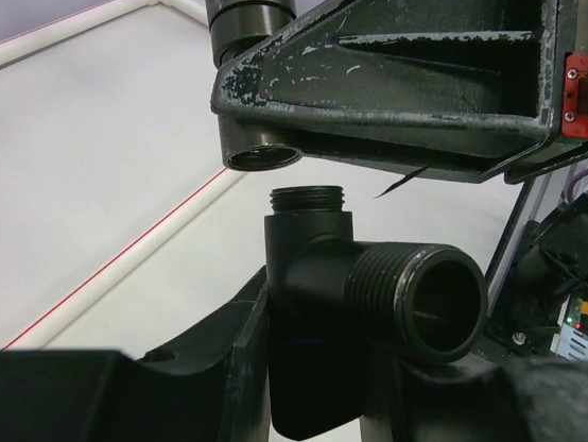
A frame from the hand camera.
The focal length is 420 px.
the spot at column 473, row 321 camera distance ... 7.1 cm
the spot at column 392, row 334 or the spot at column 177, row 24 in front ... the spot at column 392, row 334
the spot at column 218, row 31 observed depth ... 11.9 cm
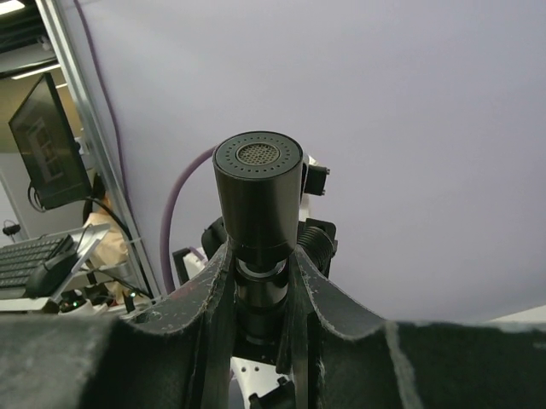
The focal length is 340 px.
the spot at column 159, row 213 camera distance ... 72.7 cm
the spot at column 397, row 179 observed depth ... 70.8 cm
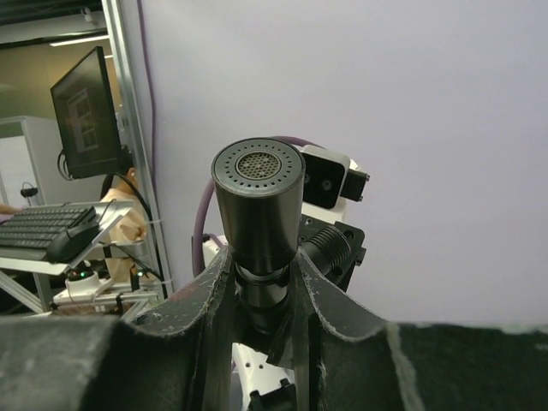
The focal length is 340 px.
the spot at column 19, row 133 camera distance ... 254.5 cm
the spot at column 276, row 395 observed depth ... 44.7 cm
